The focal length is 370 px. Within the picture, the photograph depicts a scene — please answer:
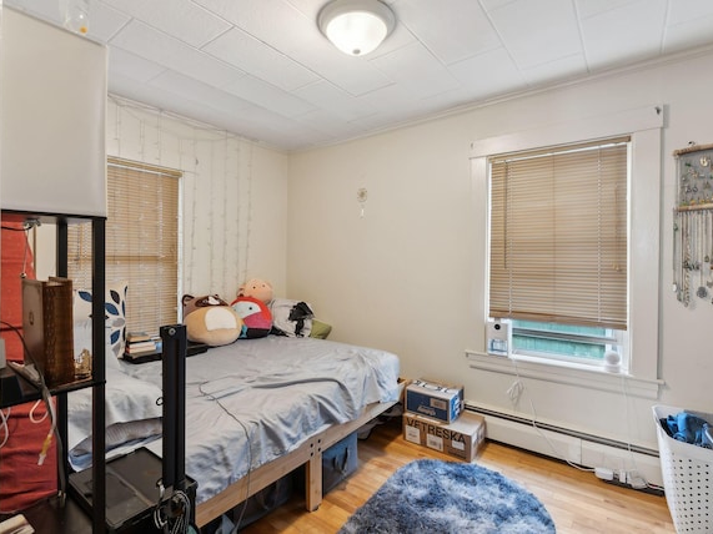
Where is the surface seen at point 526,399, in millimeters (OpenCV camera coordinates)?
(1122, 881, 2503)

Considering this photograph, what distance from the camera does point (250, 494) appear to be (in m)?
1.58

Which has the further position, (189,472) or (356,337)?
(356,337)

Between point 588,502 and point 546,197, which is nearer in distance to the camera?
point 588,502

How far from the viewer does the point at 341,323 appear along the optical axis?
3445 mm

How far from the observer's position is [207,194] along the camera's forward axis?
311cm

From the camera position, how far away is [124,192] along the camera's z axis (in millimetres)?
2649

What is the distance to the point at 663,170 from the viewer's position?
6.85 feet

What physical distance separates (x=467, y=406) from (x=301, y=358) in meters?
1.25

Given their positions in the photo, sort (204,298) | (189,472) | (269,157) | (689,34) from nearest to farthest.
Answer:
1. (189,472)
2. (689,34)
3. (204,298)
4. (269,157)

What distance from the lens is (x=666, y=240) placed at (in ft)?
6.84

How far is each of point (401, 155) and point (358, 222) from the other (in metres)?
0.67

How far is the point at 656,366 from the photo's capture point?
2.10 m

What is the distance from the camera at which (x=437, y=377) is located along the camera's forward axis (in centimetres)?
288

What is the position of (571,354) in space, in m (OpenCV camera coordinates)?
(1.39, 0.57, 2.46)

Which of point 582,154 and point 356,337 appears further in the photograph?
point 356,337

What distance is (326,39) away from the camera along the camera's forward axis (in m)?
1.88

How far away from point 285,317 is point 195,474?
1973mm

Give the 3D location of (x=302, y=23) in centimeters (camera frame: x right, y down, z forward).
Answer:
(-26, -115, 176)

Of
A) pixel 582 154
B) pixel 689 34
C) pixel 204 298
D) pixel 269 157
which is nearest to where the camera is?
pixel 689 34

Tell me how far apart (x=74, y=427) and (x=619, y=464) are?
2.69 m

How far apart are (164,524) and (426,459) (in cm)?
182

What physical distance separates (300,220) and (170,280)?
136 cm
